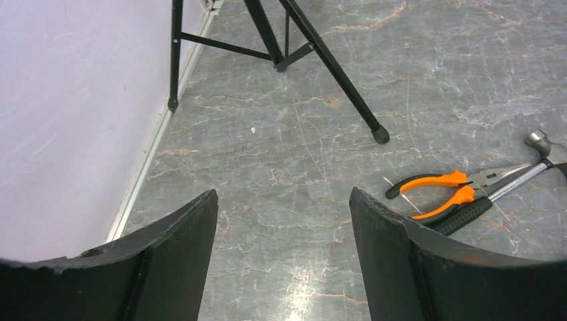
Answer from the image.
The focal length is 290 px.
If the gripper moves 30 cm in the direction it points, is it still short of the small hammer seen at <551, 150>, or not? True or false? -> False
How should I move, left or right, to get my gripper in line with the small hammer seen at <551, 150>? -> right
